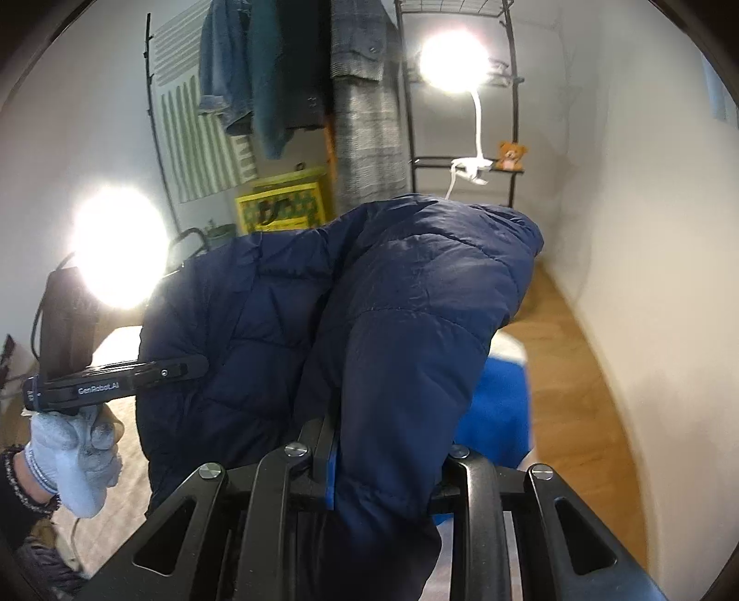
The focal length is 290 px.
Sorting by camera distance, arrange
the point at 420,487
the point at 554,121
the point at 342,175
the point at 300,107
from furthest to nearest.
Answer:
1. the point at 554,121
2. the point at 342,175
3. the point at 300,107
4. the point at 420,487

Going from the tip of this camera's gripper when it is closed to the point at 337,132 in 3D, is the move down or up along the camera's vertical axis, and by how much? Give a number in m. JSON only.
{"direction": "up", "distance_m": 0.507}

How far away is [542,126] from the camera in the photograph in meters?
0.876

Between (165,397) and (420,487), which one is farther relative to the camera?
(165,397)

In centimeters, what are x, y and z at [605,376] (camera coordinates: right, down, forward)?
(83.5, 19.9, 74.5)

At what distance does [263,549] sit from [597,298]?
1189 millimetres

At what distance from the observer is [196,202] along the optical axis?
3.488 feet

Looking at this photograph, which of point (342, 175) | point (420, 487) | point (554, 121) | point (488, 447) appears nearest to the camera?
point (420, 487)

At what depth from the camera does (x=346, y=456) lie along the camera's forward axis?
7.7 cm

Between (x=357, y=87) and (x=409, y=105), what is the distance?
25.8cm

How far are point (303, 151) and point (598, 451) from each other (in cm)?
143.5

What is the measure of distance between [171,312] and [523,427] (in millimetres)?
365

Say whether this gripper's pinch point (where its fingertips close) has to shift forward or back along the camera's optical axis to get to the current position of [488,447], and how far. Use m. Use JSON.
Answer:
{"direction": "forward", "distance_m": 0.136}

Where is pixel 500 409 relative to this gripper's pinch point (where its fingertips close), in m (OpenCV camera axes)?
(0.146, 0.065, 0.160)

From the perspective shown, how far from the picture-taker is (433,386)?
80 mm

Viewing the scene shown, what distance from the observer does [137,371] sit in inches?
5.92

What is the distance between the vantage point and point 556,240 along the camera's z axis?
1151 mm

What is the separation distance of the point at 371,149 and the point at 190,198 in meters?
0.838

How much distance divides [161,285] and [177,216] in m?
1.274

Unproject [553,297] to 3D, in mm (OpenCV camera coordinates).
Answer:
(831, -105, 1106)

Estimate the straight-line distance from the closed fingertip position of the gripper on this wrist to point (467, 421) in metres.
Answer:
0.205

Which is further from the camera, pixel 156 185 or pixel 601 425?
pixel 156 185

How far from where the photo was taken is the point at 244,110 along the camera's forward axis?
0.572 m

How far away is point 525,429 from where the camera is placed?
0.855ft

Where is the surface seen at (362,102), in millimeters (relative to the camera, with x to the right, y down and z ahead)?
(-20, -537, 555)

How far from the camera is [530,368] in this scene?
2.754 feet

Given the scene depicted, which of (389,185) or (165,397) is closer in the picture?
(165,397)
